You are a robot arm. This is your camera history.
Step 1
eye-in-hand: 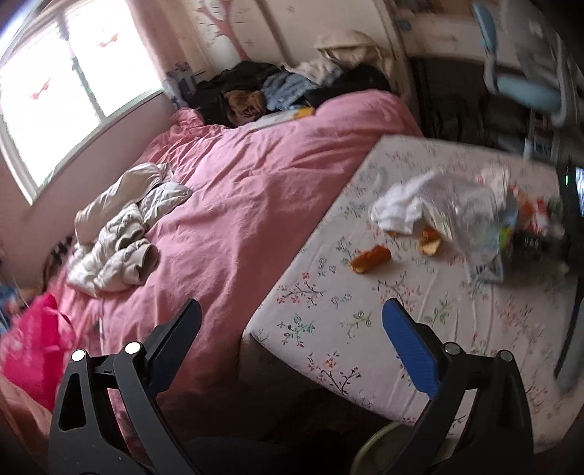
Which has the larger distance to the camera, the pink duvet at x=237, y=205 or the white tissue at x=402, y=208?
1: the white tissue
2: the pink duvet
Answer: 2
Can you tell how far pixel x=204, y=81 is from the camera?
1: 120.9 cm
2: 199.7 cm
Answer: 1
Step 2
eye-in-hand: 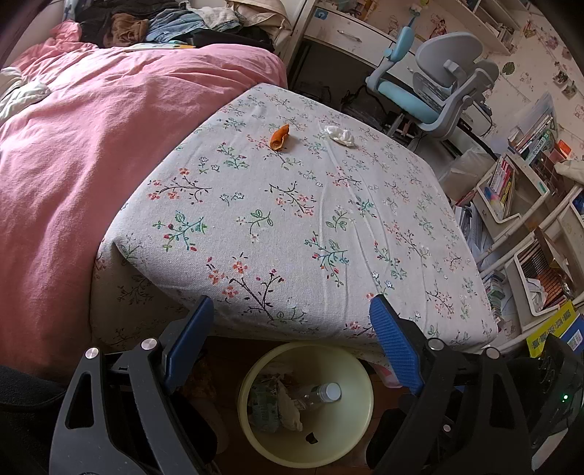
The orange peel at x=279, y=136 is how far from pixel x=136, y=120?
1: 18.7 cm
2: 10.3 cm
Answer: 1
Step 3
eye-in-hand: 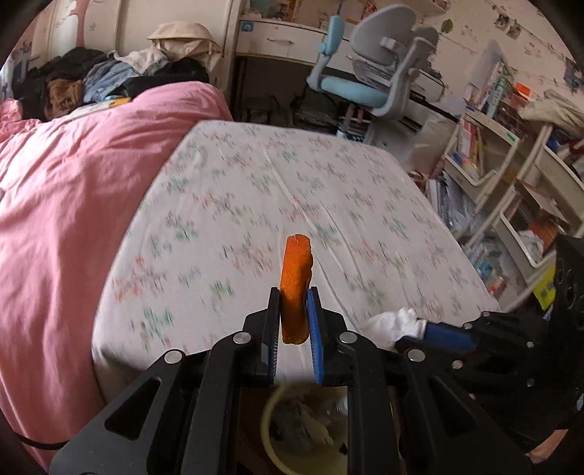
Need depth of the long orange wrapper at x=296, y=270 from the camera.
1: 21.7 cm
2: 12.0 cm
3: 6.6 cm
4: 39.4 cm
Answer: 2
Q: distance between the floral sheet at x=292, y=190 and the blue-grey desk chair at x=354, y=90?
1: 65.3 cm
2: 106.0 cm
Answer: 1
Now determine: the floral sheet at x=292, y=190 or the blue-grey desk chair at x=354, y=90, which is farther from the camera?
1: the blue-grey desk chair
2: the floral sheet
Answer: 1
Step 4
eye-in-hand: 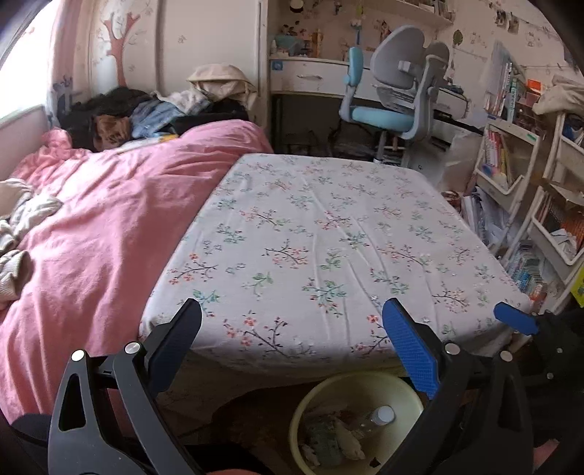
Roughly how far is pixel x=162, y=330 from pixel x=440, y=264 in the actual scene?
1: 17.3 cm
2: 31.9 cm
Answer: 2
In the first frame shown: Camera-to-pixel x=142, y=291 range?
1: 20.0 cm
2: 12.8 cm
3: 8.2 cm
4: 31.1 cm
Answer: 4
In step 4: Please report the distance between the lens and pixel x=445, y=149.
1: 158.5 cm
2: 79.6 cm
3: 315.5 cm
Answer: 2
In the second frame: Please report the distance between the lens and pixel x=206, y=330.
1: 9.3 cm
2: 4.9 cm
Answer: 1
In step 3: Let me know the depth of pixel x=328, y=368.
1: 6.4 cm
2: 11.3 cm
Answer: 1
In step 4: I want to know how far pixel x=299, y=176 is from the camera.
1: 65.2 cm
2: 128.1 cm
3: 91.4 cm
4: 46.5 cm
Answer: 4
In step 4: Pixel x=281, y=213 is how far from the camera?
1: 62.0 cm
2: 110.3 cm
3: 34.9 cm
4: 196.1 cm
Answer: 3
